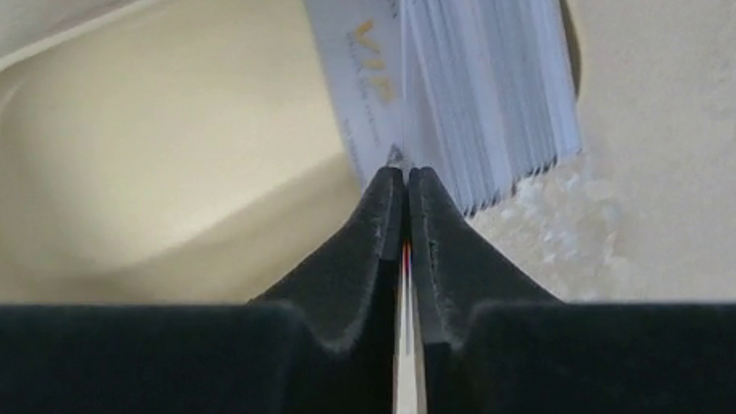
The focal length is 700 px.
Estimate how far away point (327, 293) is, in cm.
8.1
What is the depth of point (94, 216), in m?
0.217
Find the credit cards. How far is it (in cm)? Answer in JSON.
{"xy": [490, 49], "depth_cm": 20.1}
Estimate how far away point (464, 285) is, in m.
0.084
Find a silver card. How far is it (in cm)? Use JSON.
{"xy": [350, 33], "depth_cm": 21.1}
